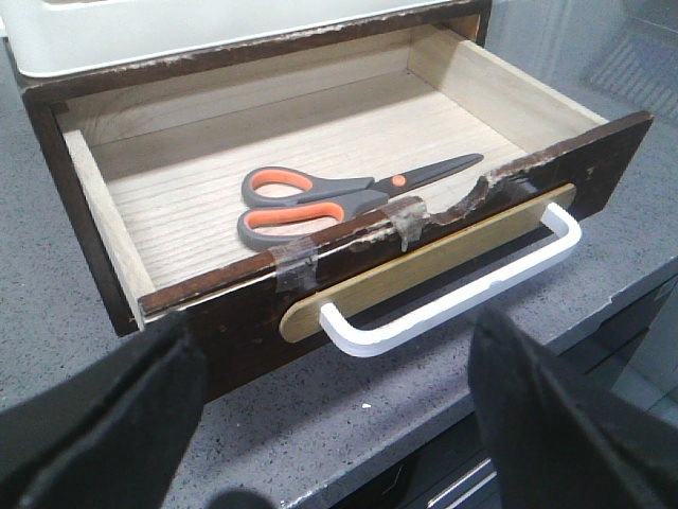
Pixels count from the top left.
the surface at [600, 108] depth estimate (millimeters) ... 688
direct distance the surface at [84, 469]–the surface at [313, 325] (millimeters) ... 182
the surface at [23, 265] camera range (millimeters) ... 466
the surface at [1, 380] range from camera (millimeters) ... 378
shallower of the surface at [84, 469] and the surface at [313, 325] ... surface at [84, 469]
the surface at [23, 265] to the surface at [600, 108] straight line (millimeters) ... 689
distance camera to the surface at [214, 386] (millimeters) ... 243
